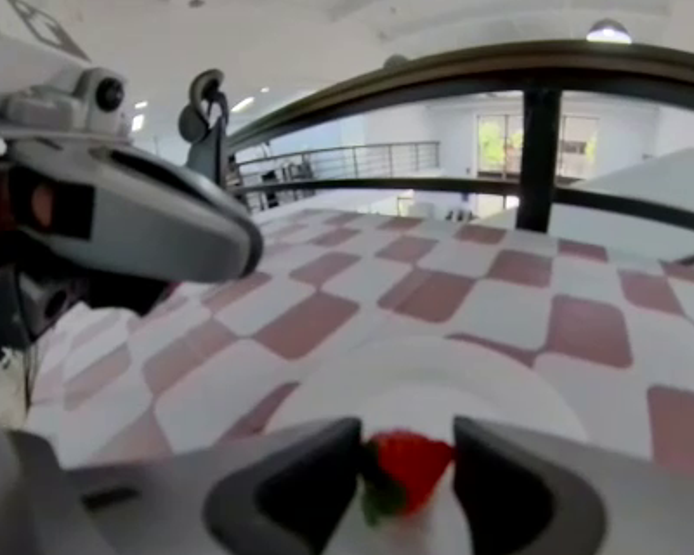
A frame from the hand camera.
<question>How far away does point <186, 122> sit from the point where this was shot?</question>
<answer>30 inches</answer>
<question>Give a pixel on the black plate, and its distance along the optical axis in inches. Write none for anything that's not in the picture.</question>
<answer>none</answer>
<question>Say whether point <195, 153> is located less than 20 inches from the camera that shot this. (Y/N)</question>
<answer>N</answer>
